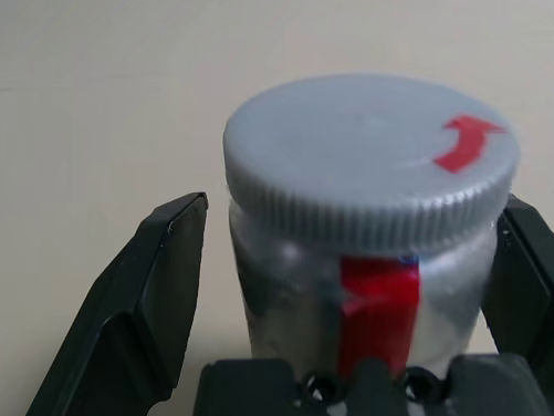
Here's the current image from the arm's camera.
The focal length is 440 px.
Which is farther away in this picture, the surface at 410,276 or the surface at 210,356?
The surface at 210,356

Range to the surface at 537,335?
3.2 inches

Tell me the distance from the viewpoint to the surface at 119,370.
3.2 inches

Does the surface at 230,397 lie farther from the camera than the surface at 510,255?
No

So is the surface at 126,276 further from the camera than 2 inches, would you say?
Yes

